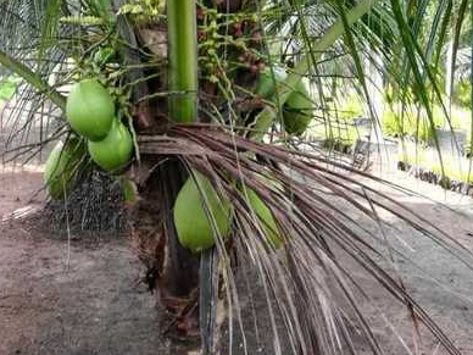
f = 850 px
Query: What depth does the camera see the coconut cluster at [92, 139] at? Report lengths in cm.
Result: Approximately 225.3 cm.
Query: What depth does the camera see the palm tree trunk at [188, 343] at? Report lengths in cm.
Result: Approximately 279.2 cm.
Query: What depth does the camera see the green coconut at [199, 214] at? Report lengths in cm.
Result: Approximately 219.2 cm.
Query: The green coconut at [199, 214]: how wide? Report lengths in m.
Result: Approximately 0.149 m.
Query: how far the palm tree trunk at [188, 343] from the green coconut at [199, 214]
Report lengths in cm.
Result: Approximately 75.7 cm.
